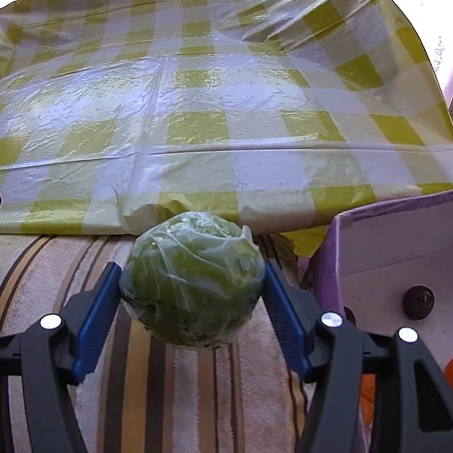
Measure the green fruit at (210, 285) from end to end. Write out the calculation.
True size ≈ 5.2 cm
Opposite edges: (130, 253), (255, 304)
Size in pixels = sqrt((255 - 130)^2 + (304 - 253)^2) = 135 px
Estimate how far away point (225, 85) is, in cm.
31.3
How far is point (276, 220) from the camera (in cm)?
19.0
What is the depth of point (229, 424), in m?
0.099
